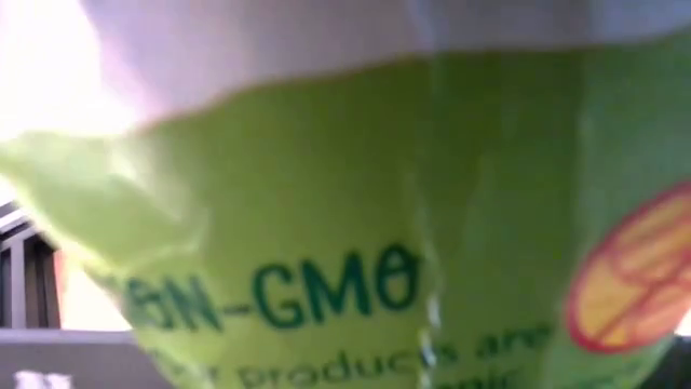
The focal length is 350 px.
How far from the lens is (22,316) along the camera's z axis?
17.0 cm

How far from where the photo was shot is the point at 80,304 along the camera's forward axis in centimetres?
18.4

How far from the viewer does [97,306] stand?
0.183m

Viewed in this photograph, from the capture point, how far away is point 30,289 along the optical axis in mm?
179

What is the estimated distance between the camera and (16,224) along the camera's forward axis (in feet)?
0.633

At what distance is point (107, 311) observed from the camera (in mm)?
181

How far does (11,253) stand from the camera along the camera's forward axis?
0.601 ft

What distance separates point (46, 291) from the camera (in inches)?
7.26
